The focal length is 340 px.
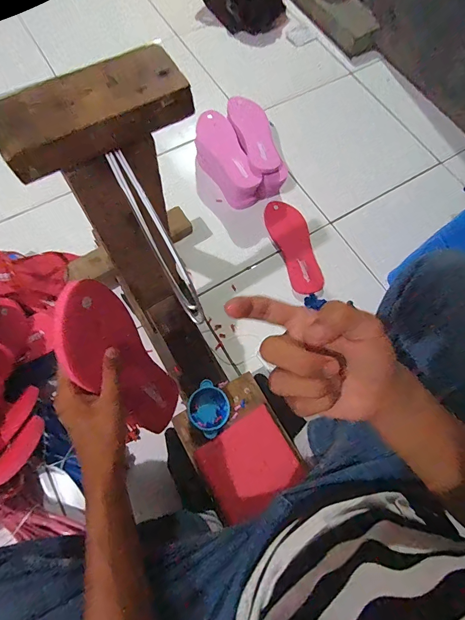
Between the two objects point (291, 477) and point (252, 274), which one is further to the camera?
point (252, 274)

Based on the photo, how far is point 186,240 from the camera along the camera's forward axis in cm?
78.2

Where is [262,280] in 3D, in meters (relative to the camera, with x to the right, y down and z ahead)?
(0.068, -0.071, 0.802)

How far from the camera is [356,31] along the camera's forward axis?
41.22 inches

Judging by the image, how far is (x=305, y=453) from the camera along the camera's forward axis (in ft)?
1.984

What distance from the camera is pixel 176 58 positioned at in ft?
3.126

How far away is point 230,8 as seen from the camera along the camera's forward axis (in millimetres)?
998

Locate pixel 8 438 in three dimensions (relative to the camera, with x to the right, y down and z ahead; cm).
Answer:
(-35.1, 20.0, 53.5)

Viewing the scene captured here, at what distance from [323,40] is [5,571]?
1402mm

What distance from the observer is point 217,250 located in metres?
0.803

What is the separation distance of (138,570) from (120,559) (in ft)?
0.073

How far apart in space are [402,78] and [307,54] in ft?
0.963

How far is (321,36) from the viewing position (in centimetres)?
103.3

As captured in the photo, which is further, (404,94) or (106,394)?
(404,94)

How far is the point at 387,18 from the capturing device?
3.142 feet

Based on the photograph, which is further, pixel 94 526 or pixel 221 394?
pixel 221 394

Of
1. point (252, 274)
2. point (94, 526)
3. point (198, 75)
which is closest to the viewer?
point (94, 526)

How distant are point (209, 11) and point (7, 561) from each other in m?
1.364

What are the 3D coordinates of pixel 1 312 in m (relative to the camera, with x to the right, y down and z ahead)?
(-0.404, 0.005, 0.582)

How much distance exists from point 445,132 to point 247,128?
612mm

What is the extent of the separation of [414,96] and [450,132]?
15.2cm

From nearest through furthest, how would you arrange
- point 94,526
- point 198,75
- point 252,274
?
1. point 94,526
2. point 252,274
3. point 198,75

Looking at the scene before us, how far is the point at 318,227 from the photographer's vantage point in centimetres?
84.4
